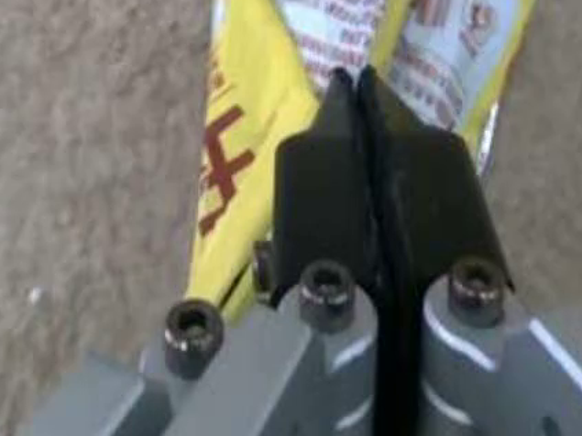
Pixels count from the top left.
The depth of the crumpled yellow wrapper at pixel [352, 22] is 15 centimeters.
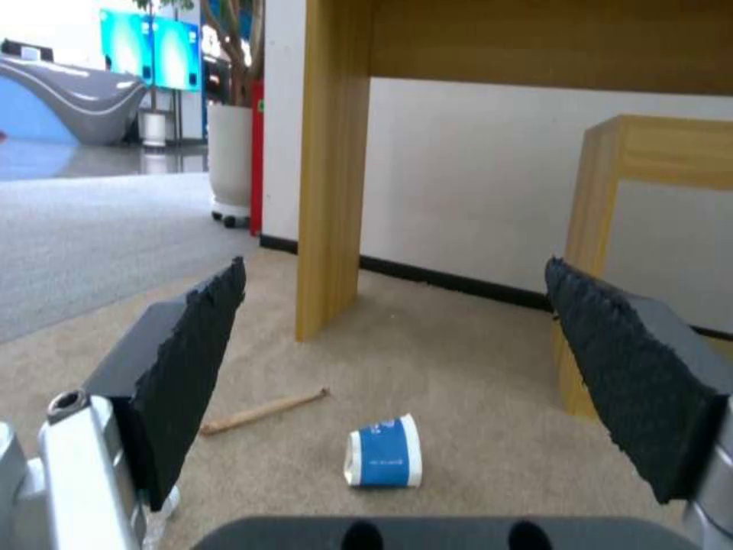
The depth of the stick at pixel [263, 411] is 71 centimeters.
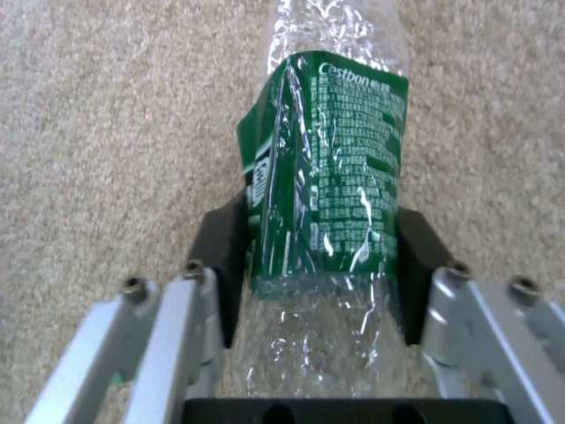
The depth of the crumpled plastic bottle at pixel [329, 177] is 9 centimeters.
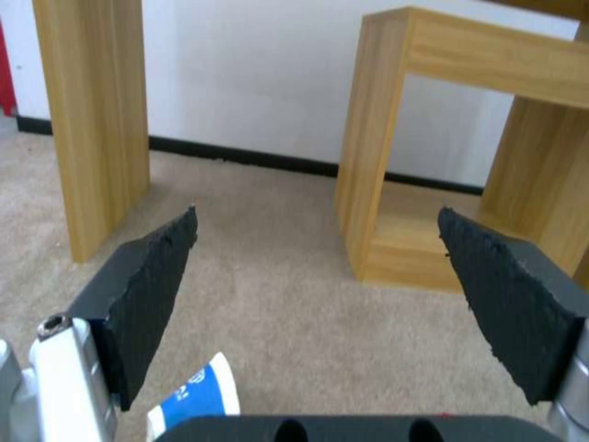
The depth of the cup at pixel [189, 395] is 41 centimeters.
